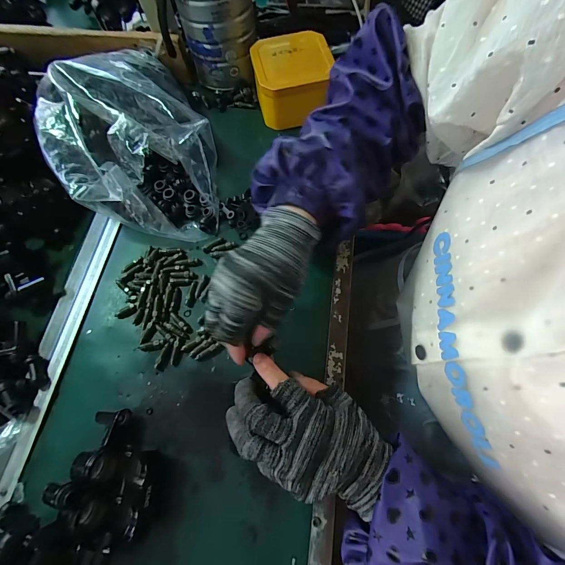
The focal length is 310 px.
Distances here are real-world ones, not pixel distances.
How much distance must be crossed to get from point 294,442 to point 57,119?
0.436 m

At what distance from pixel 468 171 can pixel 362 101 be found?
99 millimetres

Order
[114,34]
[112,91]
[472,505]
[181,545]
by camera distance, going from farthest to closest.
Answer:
1. [114,34]
2. [112,91]
3. [181,545]
4. [472,505]

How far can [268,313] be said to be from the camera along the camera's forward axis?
24.2cm

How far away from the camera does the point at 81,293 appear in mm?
359

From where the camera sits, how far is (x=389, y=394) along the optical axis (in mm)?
365

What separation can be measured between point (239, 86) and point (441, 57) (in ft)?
1.072

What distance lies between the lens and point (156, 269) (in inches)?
14.04

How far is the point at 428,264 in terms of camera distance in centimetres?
25.8

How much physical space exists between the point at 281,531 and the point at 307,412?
12.5 cm

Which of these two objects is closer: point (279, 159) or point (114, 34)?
point (279, 159)

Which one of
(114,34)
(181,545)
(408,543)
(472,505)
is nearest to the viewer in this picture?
(408,543)

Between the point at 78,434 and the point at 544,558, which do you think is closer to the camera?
the point at 544,558

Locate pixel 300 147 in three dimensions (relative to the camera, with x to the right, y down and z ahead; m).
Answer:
(0.014, -0.106, 0.245)

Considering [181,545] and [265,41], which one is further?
[265,41]

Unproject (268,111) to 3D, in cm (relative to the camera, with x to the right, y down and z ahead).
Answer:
(-1.9, -22.8, 41.3)

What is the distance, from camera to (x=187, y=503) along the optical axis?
0.912 ft

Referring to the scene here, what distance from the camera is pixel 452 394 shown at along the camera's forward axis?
23.0 centimetres

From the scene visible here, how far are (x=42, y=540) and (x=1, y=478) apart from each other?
3.69 inches

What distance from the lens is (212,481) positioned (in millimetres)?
284

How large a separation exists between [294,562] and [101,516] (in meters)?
0.165

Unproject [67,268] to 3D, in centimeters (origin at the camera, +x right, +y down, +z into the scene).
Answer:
(-26.2, -1.7, 38.0)

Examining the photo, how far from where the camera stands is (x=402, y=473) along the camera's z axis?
0.740 feet
